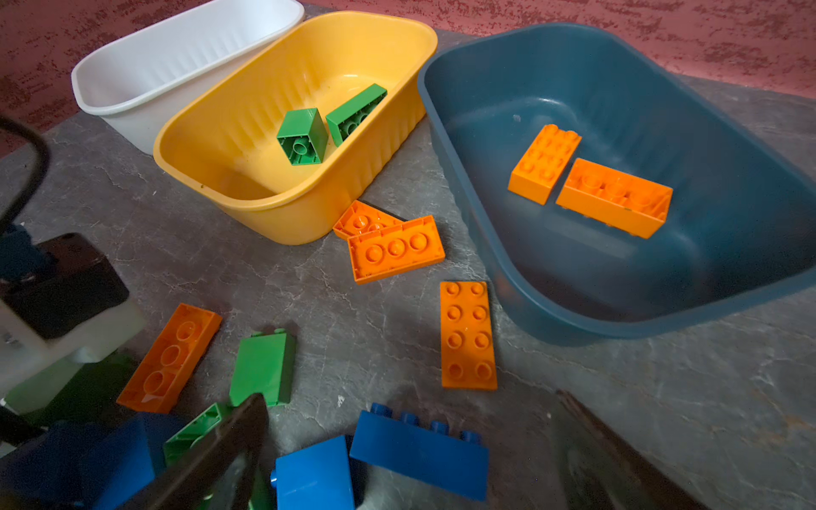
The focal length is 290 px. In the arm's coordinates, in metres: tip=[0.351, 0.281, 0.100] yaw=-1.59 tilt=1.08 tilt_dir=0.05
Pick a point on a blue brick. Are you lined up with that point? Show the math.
Blue brick: pixel (420, 455)
Spot straight below the gripper: (414, 427)
Gap right in the picture ≈ 0.002 m
Gap up in the picture ≈ -0.011 m
Picture right, in the arm's axes = (cos(yaw), sin(yaw)) = (cos(-1.59), sin(-1.59)) = (-0.019, -1.000)
Picture up, in the arm's axes = (-sin(yaw), cos(yaw)) = (1.000, -0.019)
Move = gap right × picture right + gap up × picture up = 0.002 × (-0.019, -1.000) + (-0.011) × (1.000, -0.019) = (-0.011, -0.002) m
Target = tip + move = (0.351, 0.281) + (-0.011, -0.002) = (0.340, 0.279) m
Length of the move = √((-0.011)² + (-0.002)²) = 0.011 m
Lined up (within 0.02 m)? 0.011 < 0.02, so yes
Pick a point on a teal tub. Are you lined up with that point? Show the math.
Teal tub: pixel (574, 273)
Spot straight below the gripper: (414, 427)
Gap right in the picture ≈ 0.112 m
Gap up in the picture ≈ 0.087 m
Picture right, in the arm's axes = (cos(yaw), sin(yaw)) = (cos(-1.59), sin(-1.59)) = (-0.019, -1.000)
Picture up, in the arm's axes = (-sin(yaw), cos(yaw)) = (1.000, -0.019)
Move = gap right × picture right + gap up × picture up = 0.112 × (-0.019, -1.000) + 0.087 × (1.000, -0.019) = (0.085, -0.114) m
Target = tip + move = (0.351, 0.281) + (0.085, -0.114) = (0.436, 0.167) m
Length of the move = √(0.085² + (-0.114)²) = 0.142 m
Lined up (within 0.02 m)? 0.142 ≥ 0.02, so no
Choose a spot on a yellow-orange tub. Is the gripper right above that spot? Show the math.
Yellow-orange tub: pixel (211, 145)
Spot straight below the gripper: (414, 427)
Gap right in the picture ≈ -0.183 m
Gap up in the picture ≈ 0.217 m
Picture right, in the arm's axes = (cos(yaw), sin(yaw)) = (cos(-1.59), sin(-1.59)) = (-0.019, -1.000)
Picture up, in the arm's axes = (-sin(yaw), cos(yaw)) = (1.000, -0.019)
Move = gap right × picture right + gap up × picture up = -0.183 × (-0.019, -1.000) + 0.217 × (1.000, -0.019) = (0.220, 0.179) m
Target = tip + move = (0.351, 0.281) + (0.220, 0.179) = (0.571, 0.460) m
Length of the move = √(0.220² + 0.179²) = 0.284 m
Lined up (within 0.02 m)? 0.284 ≥ 0.02, so no
